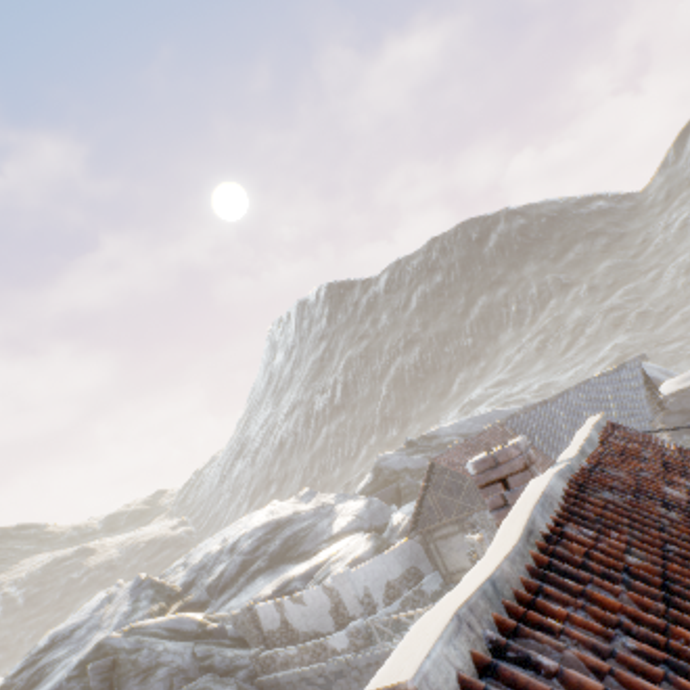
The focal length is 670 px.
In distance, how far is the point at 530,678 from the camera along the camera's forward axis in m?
2.26

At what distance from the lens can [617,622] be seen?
2984 mm

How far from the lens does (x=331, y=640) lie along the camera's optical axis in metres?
26.2

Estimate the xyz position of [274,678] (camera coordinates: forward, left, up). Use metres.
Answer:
(27.74, 3.15, -15.04)

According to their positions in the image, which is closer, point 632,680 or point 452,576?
point 632,680

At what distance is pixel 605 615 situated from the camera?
301cm

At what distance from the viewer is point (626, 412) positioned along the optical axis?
29.8 meters

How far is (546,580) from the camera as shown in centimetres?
328

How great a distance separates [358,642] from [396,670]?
25.7 metres

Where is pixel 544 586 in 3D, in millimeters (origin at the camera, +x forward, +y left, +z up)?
(3150, -990, -1211)

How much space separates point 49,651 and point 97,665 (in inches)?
379

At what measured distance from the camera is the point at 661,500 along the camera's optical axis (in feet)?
17.9

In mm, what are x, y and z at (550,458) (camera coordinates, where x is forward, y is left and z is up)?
(31230, -9756, -5641)

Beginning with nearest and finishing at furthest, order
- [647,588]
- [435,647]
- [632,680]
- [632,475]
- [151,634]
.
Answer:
[435,647], [632,680], [647,588], [632,475], [151,634]

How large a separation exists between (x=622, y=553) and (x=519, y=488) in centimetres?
224

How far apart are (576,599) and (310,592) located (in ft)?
87.2

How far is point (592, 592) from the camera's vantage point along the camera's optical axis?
3.21m

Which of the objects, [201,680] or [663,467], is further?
[201,680]

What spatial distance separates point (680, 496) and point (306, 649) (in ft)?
81.1

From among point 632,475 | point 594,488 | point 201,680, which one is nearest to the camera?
point 594,488

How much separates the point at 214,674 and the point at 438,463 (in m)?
14.2

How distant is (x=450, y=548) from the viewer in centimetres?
2925

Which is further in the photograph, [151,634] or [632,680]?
[151,634]
